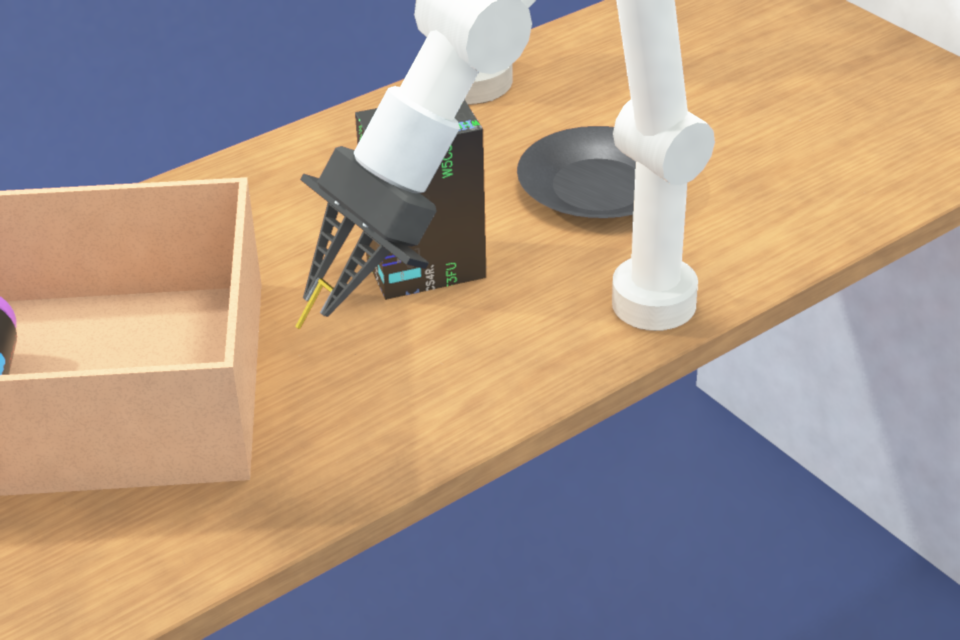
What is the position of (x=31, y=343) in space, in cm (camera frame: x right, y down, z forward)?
(-40.0, 2.1, 145.1)

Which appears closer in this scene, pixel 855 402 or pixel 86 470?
pixel 86 470

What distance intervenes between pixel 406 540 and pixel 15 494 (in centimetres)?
101.1

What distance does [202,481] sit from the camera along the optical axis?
1311mm

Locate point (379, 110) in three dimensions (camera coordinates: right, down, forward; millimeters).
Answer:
(-72, -151, 1169)

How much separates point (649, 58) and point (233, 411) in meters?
0.428

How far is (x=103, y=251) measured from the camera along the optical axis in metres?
1.472

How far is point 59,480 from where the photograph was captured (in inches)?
51.17

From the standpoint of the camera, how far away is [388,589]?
219.6 centimetres

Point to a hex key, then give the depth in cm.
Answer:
(312,299), 121.6 cm

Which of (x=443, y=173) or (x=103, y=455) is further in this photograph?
(x=443, y=173)

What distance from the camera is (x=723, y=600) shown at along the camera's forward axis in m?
2.169

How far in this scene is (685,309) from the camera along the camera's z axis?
144.3cm

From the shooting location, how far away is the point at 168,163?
3.026 meters

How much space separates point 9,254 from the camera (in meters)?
1.467

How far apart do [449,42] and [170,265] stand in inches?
17.87

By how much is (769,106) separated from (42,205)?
2.533 ft

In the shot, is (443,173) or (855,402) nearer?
(443,173)
